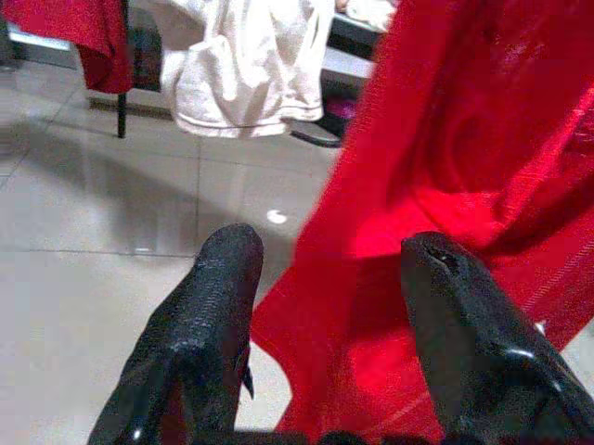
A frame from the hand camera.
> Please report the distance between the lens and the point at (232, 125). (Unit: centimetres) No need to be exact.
45
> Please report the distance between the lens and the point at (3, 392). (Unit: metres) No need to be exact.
0.66
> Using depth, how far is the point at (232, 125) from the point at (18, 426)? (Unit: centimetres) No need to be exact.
63
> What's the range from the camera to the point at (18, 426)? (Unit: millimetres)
632
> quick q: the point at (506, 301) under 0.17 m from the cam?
Yes
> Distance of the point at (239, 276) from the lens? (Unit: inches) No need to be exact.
3
